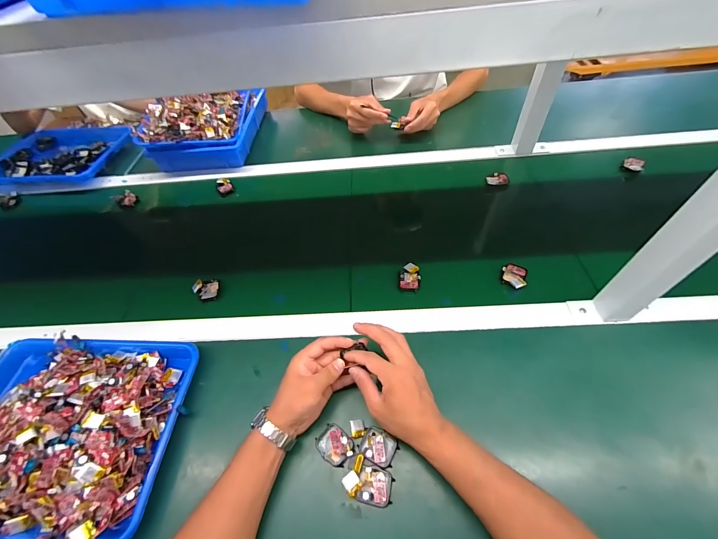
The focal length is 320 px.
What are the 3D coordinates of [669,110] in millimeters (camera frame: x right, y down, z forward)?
(825, -422, 843)

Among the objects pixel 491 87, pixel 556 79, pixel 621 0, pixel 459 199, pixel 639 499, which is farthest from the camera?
pixel 459 199

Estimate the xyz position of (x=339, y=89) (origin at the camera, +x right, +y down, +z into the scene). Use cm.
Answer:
(-6.2, -57.7, 101.7)

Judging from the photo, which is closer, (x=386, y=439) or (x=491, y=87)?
(x=386, y=439)

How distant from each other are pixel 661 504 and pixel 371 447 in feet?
1.085

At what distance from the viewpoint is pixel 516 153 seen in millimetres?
732

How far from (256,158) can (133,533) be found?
2.452 ft

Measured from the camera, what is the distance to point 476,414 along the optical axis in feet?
1.403

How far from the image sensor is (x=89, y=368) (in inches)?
18.43

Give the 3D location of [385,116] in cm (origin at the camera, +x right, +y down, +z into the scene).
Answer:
(6.4, -36.8, 76.6)

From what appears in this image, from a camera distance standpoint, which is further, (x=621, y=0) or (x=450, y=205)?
(x=450, y=205)

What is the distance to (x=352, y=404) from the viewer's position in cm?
44.5

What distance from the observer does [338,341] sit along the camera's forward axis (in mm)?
413

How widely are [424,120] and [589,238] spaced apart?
0.436 meters

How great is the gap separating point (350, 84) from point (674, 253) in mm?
952

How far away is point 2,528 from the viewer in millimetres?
359

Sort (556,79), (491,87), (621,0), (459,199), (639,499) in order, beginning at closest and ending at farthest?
(621,0) → (639,499) → (556,79) → (491,87) → (459,199)

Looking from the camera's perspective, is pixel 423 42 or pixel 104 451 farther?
pixel 104 451

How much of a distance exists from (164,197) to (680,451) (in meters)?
1.392

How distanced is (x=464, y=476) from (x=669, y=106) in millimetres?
1086

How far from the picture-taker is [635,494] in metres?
0.362

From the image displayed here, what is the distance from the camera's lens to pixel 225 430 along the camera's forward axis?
0.434m

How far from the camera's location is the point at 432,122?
2.534ft
